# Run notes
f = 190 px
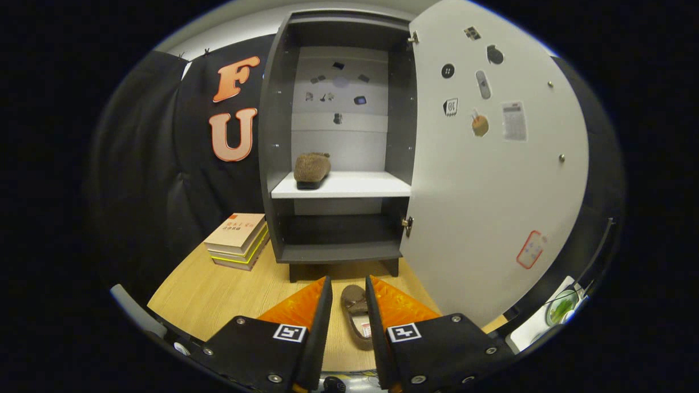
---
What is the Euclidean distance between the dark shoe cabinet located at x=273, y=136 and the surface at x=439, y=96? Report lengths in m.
about 0.363 m

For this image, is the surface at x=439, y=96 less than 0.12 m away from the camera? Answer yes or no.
no

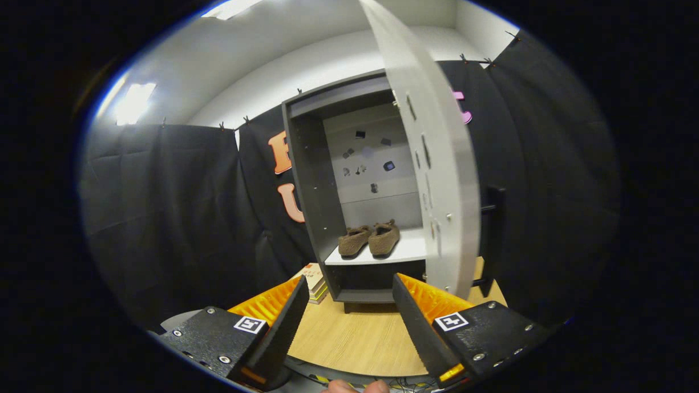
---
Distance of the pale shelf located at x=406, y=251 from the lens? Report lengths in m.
about 0.516 m

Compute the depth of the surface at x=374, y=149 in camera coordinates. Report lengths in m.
about 0.744 m

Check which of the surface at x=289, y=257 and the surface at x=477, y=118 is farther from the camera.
the surface at x=289, y=257

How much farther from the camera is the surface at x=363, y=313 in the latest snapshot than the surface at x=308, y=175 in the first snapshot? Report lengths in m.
0.179 m

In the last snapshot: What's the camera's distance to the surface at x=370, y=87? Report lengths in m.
about 0.492 m

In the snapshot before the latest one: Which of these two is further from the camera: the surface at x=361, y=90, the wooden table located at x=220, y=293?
the surface at x=361, y=90

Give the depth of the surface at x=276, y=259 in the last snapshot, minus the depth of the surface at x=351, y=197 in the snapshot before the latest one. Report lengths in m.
0.431 m

